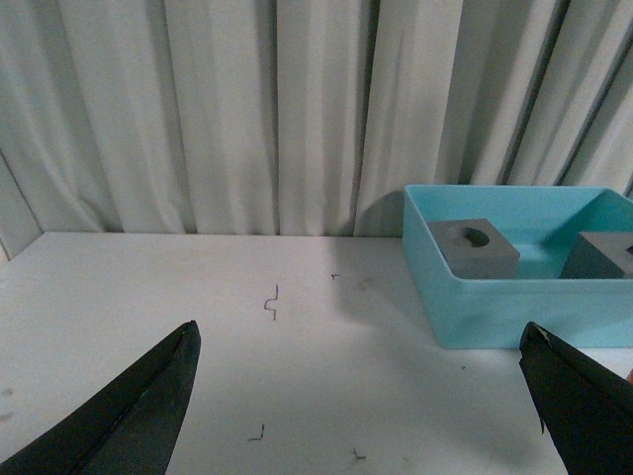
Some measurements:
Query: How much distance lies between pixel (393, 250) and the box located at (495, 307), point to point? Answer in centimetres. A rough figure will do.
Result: Roughly 23 cm.
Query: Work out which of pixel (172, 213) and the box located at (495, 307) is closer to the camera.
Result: Going with the box located at (495, 307).
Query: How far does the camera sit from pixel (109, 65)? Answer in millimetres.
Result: That's 494 mm.
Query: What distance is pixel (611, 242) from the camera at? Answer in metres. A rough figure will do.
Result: About 0.48 m.
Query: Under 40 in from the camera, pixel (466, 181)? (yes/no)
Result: yes
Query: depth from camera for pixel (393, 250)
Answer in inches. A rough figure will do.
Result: Roughly 24 in from the viewpoint.
